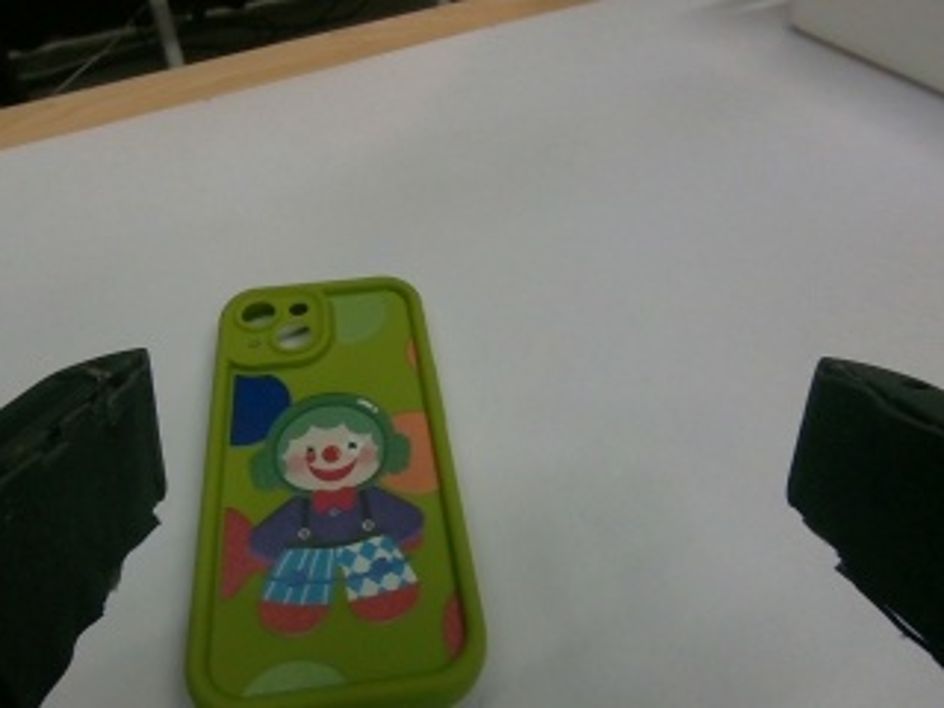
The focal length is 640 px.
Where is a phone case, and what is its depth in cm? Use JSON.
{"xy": [334, 612], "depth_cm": 16.7}
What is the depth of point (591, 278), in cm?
26.5
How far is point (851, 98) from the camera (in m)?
0.365
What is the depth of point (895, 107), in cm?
35.8
